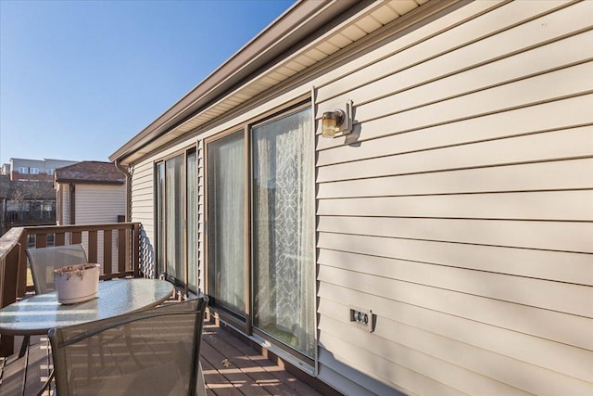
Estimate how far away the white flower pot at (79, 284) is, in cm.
189.5
